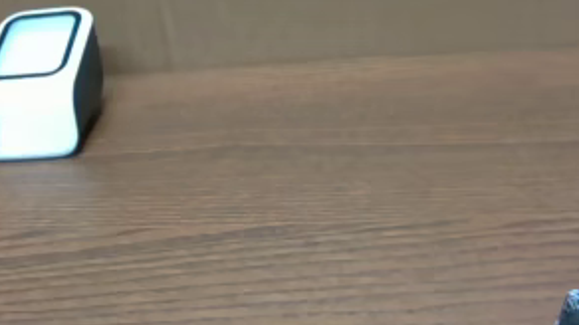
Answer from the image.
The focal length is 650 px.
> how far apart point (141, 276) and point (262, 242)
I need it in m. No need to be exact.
Roughly 0.07 metres in a straight line.
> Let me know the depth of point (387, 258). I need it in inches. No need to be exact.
Approximately 15 inches.
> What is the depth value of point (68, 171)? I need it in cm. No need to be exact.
That's 49 centimetres.
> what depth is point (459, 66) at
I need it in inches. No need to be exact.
That's 23 inches.
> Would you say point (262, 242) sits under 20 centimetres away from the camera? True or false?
false
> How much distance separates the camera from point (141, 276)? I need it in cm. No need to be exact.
Its depth is about 38 centimetres.
